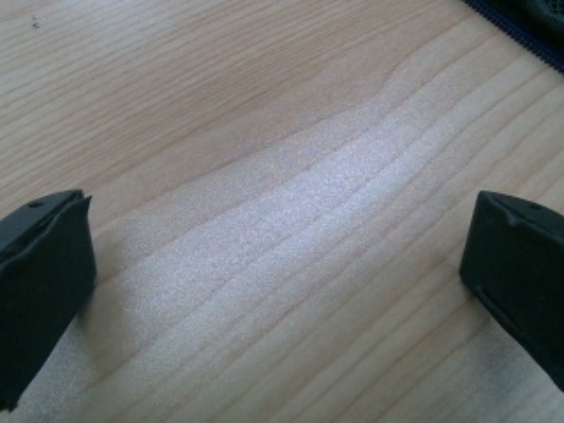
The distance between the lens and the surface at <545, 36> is 5 in.
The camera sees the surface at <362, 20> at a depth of 5 in.
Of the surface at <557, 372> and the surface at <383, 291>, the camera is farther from the surface at <383, 291>.
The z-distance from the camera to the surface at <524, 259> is 3 in.
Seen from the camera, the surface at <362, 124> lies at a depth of 5 in.
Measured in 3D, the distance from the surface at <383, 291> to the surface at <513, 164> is 2 in.
